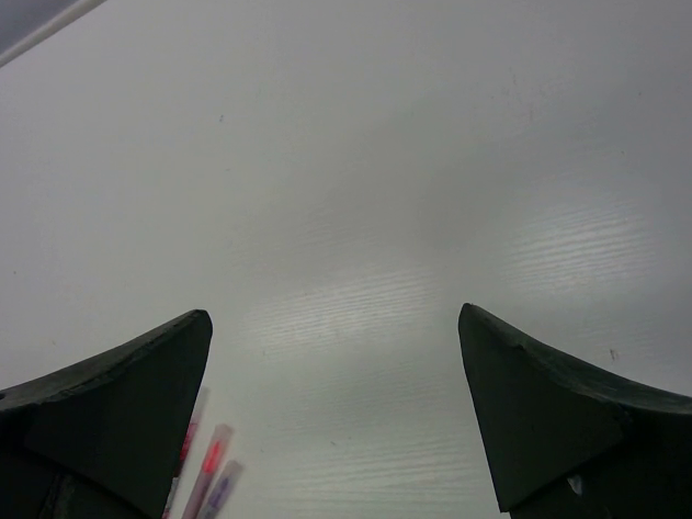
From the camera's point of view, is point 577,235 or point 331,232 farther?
point 331,232

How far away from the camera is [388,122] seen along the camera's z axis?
33.5 centimetres

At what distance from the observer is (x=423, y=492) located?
0.30m

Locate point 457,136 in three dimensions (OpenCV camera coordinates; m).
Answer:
(0.081, -0.089, 0.313)

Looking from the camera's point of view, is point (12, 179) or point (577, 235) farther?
point (12, 179)

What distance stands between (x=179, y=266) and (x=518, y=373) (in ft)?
1.20

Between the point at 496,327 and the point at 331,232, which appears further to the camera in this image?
the point at 331,232

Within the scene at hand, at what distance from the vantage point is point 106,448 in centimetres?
8.6

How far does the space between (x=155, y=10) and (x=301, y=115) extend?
0.22 meters

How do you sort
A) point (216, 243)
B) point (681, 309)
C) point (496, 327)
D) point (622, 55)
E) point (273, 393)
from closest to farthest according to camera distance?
point (496, 327) < point (681, 309) < point (622, 55) < point (273, 393) < point (216, 243)

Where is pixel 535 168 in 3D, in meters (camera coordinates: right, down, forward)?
(0.128, -0.061, 0.290)

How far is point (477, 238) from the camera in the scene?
301mm

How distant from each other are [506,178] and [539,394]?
0.24 meters

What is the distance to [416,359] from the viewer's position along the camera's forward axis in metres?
0.31

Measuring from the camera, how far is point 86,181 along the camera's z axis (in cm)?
46.5

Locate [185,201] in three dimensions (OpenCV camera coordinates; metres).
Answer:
(-0.151, -0.055, 0.408)

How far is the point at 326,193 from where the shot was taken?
0.35 metres

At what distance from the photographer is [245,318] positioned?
1.217ft

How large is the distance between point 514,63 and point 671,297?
0.18 m

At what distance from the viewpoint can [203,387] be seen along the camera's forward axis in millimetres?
382

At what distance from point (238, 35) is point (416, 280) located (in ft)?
0.93

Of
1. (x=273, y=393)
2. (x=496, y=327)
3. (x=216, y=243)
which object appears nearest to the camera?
(x=496, y=327)

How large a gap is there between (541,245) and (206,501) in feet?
1.12
